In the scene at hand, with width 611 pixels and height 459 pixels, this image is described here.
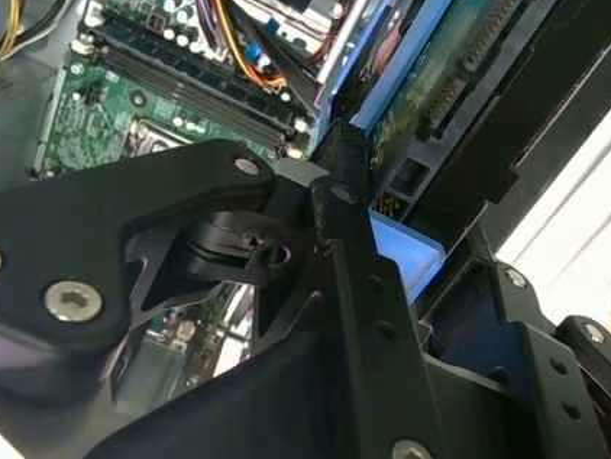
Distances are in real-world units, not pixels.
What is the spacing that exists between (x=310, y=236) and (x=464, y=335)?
0.135ft

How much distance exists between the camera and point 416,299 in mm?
134

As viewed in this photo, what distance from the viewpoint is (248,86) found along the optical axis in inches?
14.96

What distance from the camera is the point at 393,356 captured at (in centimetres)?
7.9

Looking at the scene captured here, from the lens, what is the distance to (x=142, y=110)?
411mm

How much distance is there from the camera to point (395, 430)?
0.068 meters

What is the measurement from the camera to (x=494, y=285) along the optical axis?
121 millimetres

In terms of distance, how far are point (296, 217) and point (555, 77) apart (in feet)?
0.204

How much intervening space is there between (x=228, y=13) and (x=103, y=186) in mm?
257

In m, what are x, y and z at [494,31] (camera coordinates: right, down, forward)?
(0.040, -0.042, 0.116)

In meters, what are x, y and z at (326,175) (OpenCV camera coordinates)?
(0.005, -0.012, 0.128)

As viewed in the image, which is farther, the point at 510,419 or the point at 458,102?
the point at 458,102

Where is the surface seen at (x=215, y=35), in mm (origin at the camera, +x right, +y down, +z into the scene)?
(-52, -113, 336)

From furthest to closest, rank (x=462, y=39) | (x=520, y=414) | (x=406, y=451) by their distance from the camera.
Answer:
(x=462, y=39) > (x=520, y=414) > (x=406, y=451)

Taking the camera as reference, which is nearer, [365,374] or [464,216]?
[365,374]

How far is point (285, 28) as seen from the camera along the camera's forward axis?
0.328m

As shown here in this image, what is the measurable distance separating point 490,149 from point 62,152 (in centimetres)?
38.4

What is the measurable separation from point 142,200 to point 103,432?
3.6 cm

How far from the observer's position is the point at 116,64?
0.389 metres

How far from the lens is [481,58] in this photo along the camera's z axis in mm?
119

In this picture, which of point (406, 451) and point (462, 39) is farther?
point (462, 39)

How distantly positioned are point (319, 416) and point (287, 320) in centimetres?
3.5

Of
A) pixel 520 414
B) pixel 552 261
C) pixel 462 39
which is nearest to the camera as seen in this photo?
pixel 520 414
